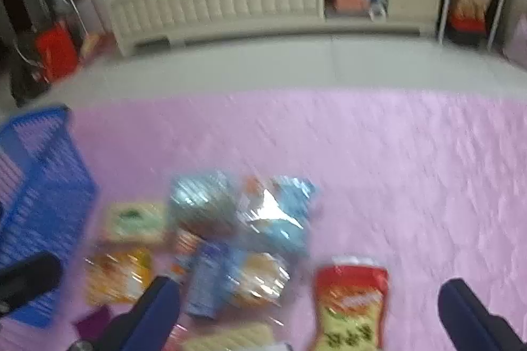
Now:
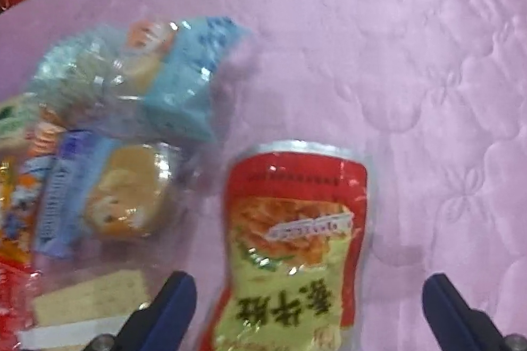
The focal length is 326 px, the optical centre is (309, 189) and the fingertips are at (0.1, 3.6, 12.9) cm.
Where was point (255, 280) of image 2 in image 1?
[335, 325]
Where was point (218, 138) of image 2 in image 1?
[308, 254]
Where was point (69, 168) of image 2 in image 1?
[213, 265]
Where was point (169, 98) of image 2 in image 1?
[285, 233]
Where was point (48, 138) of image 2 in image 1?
[191, 243]
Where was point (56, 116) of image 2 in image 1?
[190, 228]
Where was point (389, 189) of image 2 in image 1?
[399, 280]
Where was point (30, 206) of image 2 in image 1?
[181, 285]
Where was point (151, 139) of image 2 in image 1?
[270, 252]
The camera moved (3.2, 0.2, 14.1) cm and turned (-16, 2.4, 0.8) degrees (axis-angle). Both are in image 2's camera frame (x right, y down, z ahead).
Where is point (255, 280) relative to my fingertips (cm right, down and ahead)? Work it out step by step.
In image 1: (335, 325)
Lens distortion: too large to triangulate
Depth by eye ~ 12.4 cm
Right of the camera = (x - centre x) * depth / focal length = (255 - 309) * 12.4 / 326 = -2.1 cm
Down from the camera = (y - centre y) * depth / focal length = (280 - 189) * 12.4 / 326 = 3.5 cm
From the fingertips = (right, down, depth) - fingertips = (-2.1, 3.5, 12.4) - (0.1, 3.6, 12.9) = (-2.2, -0.1, -0.5) cm
Is that point where the fingertips would close? maybe
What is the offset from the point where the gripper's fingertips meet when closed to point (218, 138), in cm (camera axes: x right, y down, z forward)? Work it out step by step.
In image 1: (308, 254)
Lens distortion: small
With the camera's turn undone = (308, 254) rotated by (16, -2.4, -0.8) degrees = (295, 162)
Disparity in x = 295 - 218 = 77 px
Pixels from centre = 295 - 309 = -14 px
Depth = (focal length * move right - pixels from centre * move ahead) / disparity = (326 * 3.2 - (-14) * 14.1) / 77 = (1043.2 - (-197.4)) / 77 = 1240.6 / 77 = 16.1 cm
Right of the camera = (x - centre x) * depth / focal length = (218 - 309) * 16.1 / 326 = -4.5 cm
Down from the camera = (y - centre y) * depth / focal length = (138 - 189) * 16.1 / 326 = -2.5 cm
From the fingertips = (right, down, depth) - fingertips = (-4.5, -2.5, 16.1) - (0.1, 3.6, 12.9) = (-4.6, -6.1, 3.2) cm
Is that point where the fingertips would close? no
